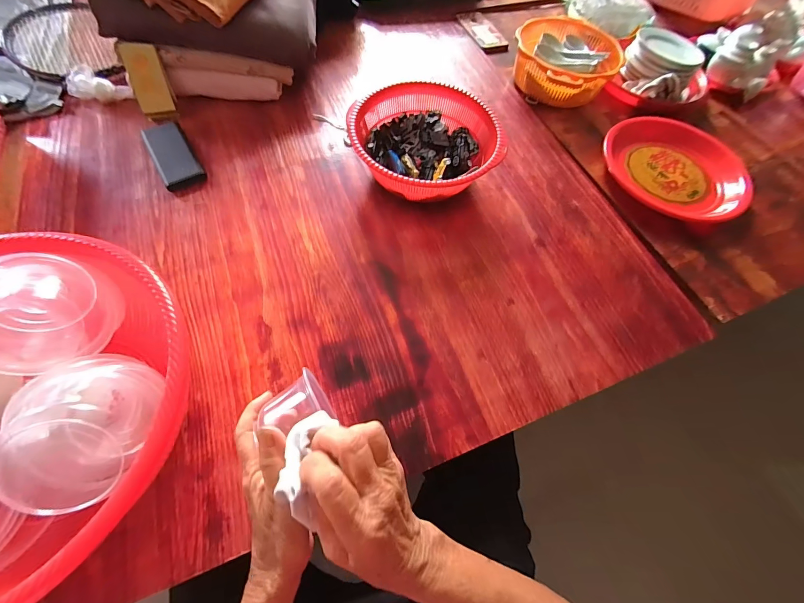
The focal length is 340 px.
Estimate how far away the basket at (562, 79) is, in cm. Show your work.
Edge pixels: (514, 62), (624, 62)
Actual size ≈ 23.3 cm
Size in pixels = 624 − 514 = 110 px
Depth = focal length × actual size ÷ size in pixels = 340 × 23.3 ÷ 110 = 72.0 cm
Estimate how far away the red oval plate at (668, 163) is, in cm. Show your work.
Edge pixels: (605, 137), (751, 203)
Actual size ≈ 29.3 cm
Size in pixels = √((751 − 605)² + (203 − 137)²) = 160 px
Depth = focal length × actual size ÷ size in pixels = 340 × 29.3 ÷ 160 = 62.3 cm
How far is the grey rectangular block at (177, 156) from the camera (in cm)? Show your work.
Edge pixels: (156, 124), (186, 187)
Actual size ≈ 11.9 cm
Size in pixels = √((186 − 156)² + (187 − 124)²) = 70 px
Depth = focal length × actual size ÷ size in pixels = 340 × 11.9 ÷ 70 = 57.8 cm
